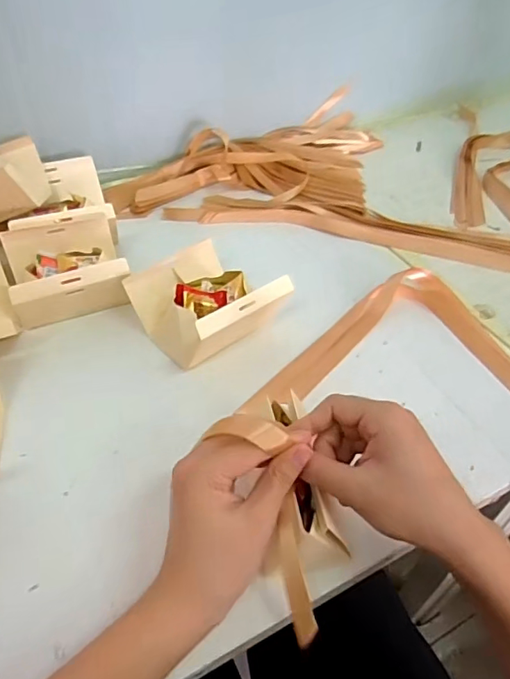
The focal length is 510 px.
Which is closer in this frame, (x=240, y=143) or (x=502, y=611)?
(x=502, y=611)

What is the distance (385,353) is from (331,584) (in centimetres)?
26.5

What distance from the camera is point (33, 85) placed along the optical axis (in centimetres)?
72.6

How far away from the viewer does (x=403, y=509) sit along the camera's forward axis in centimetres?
34.1

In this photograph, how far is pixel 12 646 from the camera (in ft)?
1.232

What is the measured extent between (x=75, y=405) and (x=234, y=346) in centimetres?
18.1

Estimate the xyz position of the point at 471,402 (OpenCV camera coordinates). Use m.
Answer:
(0.225, 0.065, 0.531)

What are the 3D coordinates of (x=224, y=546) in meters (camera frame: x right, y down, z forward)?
(-0.019, 0.132, 0.325)

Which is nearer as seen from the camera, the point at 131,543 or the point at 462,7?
the point at 131,543

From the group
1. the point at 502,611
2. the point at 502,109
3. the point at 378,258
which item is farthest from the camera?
the point at 502,109

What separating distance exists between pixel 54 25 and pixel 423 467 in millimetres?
744

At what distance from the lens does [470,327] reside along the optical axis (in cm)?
60.9

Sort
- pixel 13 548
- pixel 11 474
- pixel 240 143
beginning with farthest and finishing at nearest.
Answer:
pixel 240 143, pixel 11 474, pixel 13 548

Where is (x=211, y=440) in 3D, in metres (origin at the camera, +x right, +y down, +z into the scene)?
(-0.031, 0.073, 0.368)

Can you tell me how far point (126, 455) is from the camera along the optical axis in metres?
0.488

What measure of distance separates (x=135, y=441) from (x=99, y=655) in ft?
0.688

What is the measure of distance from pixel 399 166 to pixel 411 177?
0.035 m

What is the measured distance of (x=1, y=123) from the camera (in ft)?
2.390

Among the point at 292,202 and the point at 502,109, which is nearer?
the point at 292,202

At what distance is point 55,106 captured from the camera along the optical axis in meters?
0.757

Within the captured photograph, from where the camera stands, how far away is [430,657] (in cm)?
54.3

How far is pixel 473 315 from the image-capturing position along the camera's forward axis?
623mm

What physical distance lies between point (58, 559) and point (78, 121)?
2.105ft
